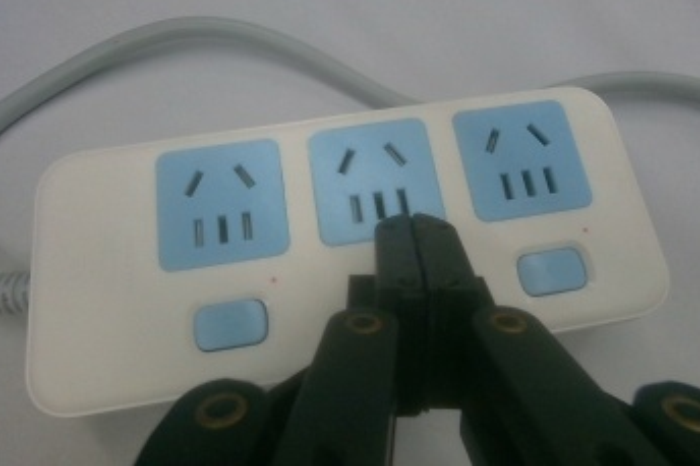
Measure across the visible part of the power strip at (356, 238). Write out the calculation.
Actual size ≈ 16.2 cm
Opposite edges: (34, 291), (638, 193)
Apparent size = √((638 - 34)² + (291 - 193)²) = 612 px
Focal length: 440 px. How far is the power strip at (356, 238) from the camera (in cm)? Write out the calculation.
Depth = focal length × actual size / apparent size = 440 × 16.2 / 612 = 11.6 cm
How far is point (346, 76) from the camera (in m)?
0.16
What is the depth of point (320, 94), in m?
0.16
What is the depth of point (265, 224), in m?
0.12
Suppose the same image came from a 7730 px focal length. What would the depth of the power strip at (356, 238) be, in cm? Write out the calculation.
Depth = focal length × actual size / apparent size = 7730 × 16.2 / 612 = 204.6 cm
